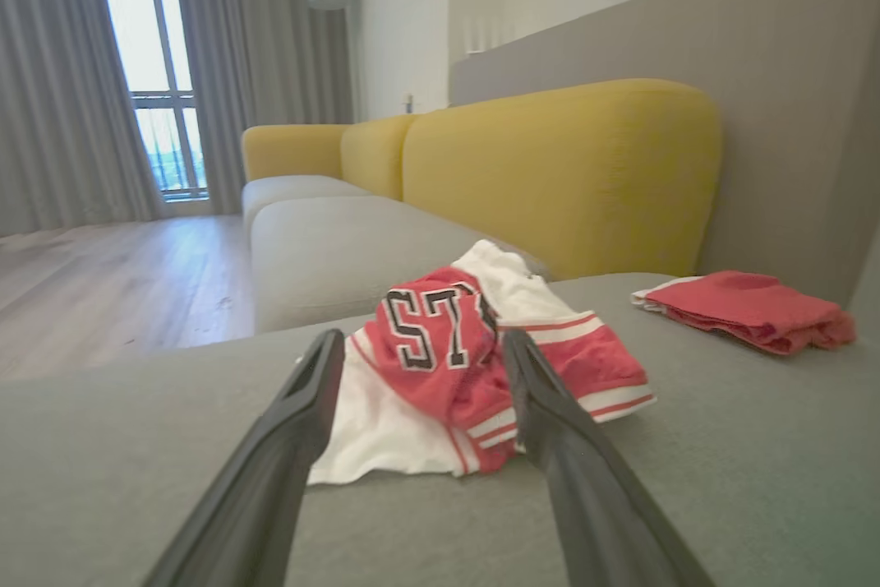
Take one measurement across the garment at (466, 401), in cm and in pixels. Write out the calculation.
True size: about 13.4 cm
Endpoints: (415, 281), (495, 469)
Size in the image = sqrt((495 - 415)^2 + (469 - 281)^2) = 204 px
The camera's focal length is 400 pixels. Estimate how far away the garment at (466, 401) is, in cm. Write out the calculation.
Depth = focal length * true size / size in the image = 400 * 13.4 / 204 = 26.3 cm
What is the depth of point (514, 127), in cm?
94.0
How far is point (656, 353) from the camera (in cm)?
36.8
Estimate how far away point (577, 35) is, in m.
1.107
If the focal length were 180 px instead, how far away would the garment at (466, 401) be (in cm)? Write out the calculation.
Depth = focal length * true size / size in the image = 180 * 13.4 / 204 = 11.8 cm
